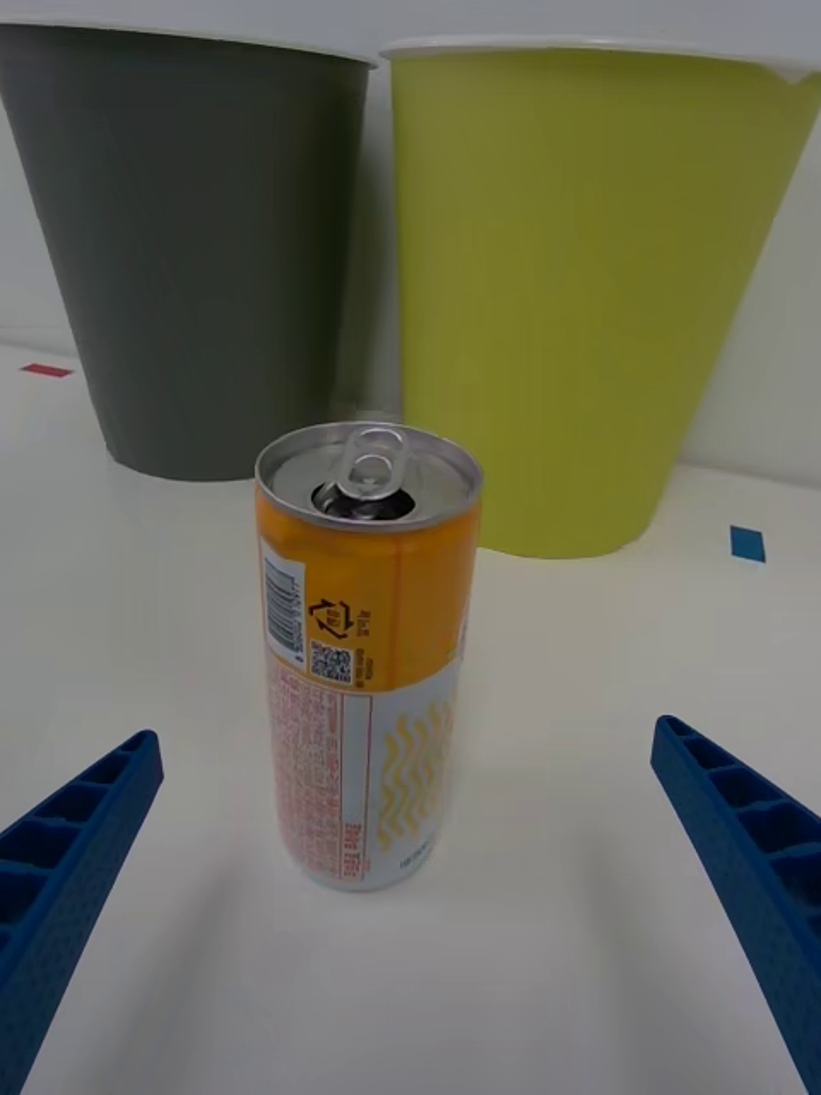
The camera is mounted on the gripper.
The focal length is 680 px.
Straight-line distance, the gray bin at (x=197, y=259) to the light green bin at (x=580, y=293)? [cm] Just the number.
19.4
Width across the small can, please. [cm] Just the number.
4.7
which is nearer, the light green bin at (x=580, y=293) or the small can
small can
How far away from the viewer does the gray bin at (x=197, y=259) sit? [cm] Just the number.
34.3
